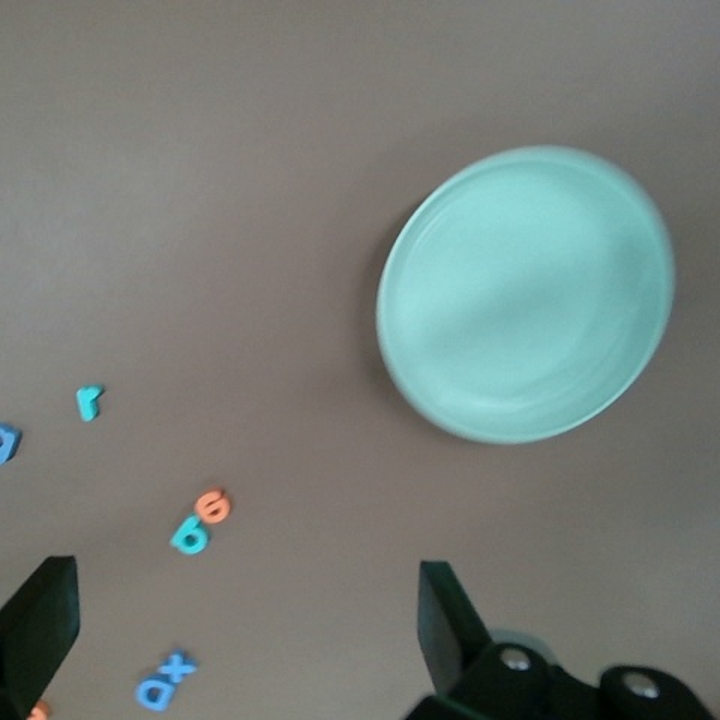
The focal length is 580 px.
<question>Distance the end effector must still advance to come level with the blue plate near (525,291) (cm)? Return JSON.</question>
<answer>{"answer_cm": 25.7}</answer>
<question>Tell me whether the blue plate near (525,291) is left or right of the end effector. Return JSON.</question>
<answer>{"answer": "right"}</answer>
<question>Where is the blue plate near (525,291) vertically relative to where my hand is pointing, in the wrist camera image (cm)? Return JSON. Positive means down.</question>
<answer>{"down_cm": -8.1}</answer>
